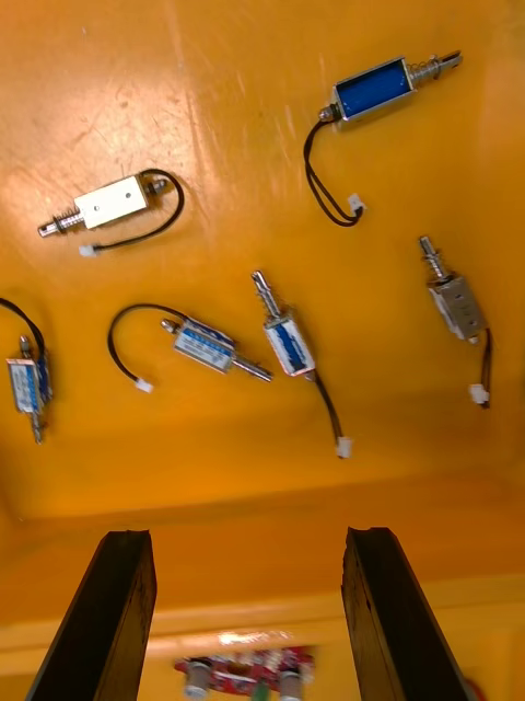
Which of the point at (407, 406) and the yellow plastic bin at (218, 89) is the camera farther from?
The point at (407, 406) is further.

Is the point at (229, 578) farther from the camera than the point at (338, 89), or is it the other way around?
The more distant is the point at (229, 578).

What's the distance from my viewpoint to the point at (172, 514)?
251 millimeters.

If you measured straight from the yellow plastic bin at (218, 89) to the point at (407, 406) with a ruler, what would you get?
Close to 180 millimeters.

